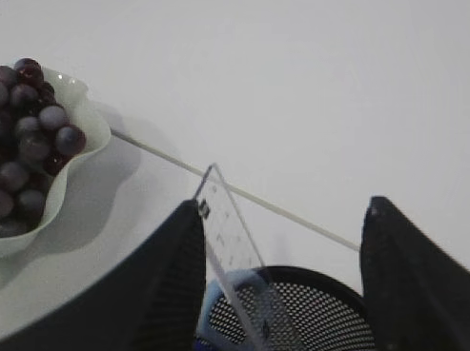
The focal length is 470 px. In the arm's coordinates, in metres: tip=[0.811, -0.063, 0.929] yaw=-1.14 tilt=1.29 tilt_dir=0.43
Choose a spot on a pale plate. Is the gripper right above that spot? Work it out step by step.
Pale plate: pixel (71, 90)
Spot straight below the gripper: below the image
Offset right in the image ≈ -0.153 m
Offset up in the image ≈ 0.212 m
Image right, in the arm's axes = (cos(yaw), sin(yaw)) = (cos(-1.14), sin(-1.14)) = (0.418, -0.909)
Image up, in the arm's axes = (-sin(yaw), cos(yaw)) = (0.909, 0.418)
Move = offset right × image right + offset up × image up = -0.153 × (0.418, -0.909) + 0.212 × (0.909, 0.418) = (0.129, 0.228) m
New position = tip + move = (0.811, -0.063) + (0.129, 0.228) = (0.940, 0.165) m
Distance to move = √(0.129² + 0.228²) = 0.262 m
Lined up (within 0.02 m)? 0.262 ≥ 0.02, so no
